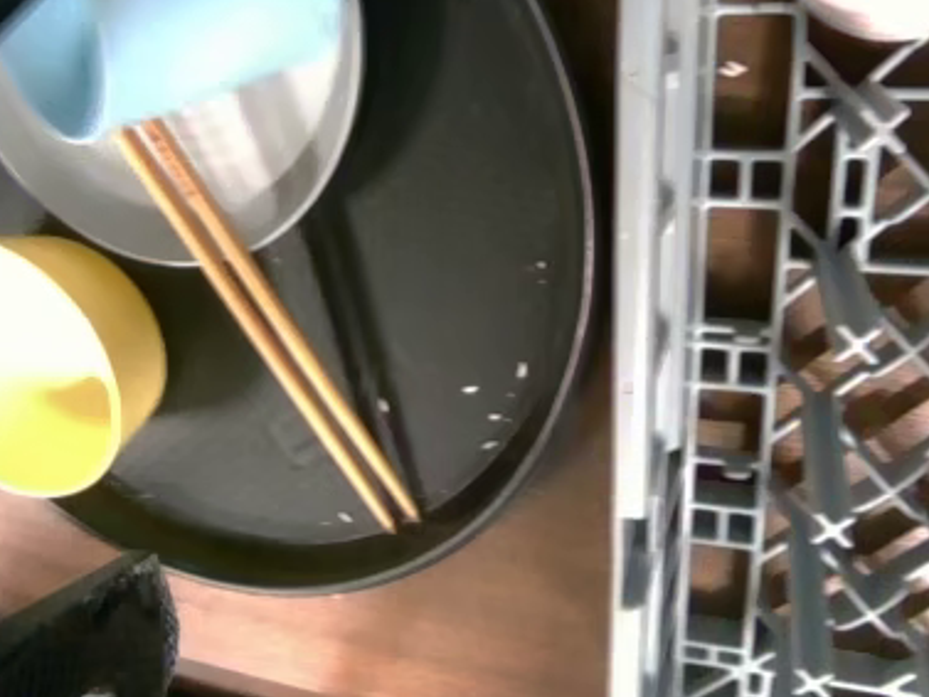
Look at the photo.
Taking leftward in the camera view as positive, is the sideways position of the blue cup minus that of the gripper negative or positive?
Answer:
positive
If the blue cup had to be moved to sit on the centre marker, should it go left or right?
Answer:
right
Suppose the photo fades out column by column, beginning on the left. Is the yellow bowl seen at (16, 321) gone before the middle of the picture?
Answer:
yes
